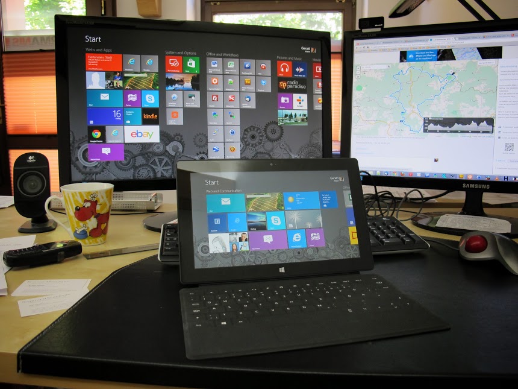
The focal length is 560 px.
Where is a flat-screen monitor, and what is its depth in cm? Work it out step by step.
Pixel: (185, 97)
Edge pixels: (58, 102), (330, 90)
Apparent size = √((330 − 58)² + (102 − 90)²) = 272 px
True size ≈ 54.3 cm
Distance = focal length × true size ÷ apparent size = 560 × 54.3 ÷ 272 = 111.8 cm
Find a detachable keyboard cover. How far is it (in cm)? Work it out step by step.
Pixel: (296, 321)
Edge pixels: (184, 322), (447, 324)
Apparent size = √((447 − 184)² + (324 − 322)²) = 263 px
True size ≈ 33.0 cm
Distance = focal length × true size ÷ apparent size = 560 × 33.0 ÷ 263 = 70.3 cm
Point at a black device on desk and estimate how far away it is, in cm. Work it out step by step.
Pixel: (280, 259)
Edge pixels: (179, 211), (447, 327)
Apparent size = √((447 − 179)² + (327 − 211)²) = 292 px
True size ≈ 42.6 cm
Distance = focal length × true size ÷ apparent size = 560 × 42.6 ÷ 292 = 81.7 cm
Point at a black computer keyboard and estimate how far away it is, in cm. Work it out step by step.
Pixel: (377, 230)
Edge pixels: (161, 242), (421, 237)
Apparent size = √((421 − 161)² + (242 − 237)²) = 260 px
True size ≈ 44.6 cm
Distance = focal length × true size ÷ apparent size = 560 × 44.6 ÷ 260 = 96.1 cm
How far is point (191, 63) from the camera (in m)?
1.109
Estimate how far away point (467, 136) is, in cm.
113.1
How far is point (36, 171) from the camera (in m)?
1.136
